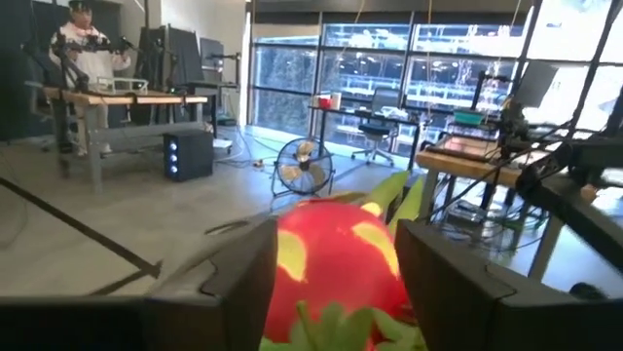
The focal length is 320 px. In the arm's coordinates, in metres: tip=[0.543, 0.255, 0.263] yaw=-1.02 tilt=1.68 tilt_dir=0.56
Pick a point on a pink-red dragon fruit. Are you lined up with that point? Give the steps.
Pink-red dragon fruit: pixel (336, 257)
Spot straight below the gripper: (334, 302)
Error right in the image: about 0.001 m
Error up in the image: about 0.016 m
Image right, in the arm's axes = (cos(yaw), sin(yaw)) = (cos(-1.02), sin(-1.02)) = (0.523, -0.852)
Image up, in the arm's axes = (-sin(yaw), cos(yaw)) = (0.852, 0.523)
Move = error right * image right + error up * image up = 0.001 * (0.523, -0.852) + 0.016 * (0.852, 0.523) = (0.014, 0.008) m
Goal = tip + move = (0.543, 0.255) + (0.014, 0.008) = (0.557, 0.263) m
Length of the move = sqrt(0.014^2 + 0.008^2) = 0.016 m
Lined up (within 0.02 m)? 0.016 < 0.02, so yes
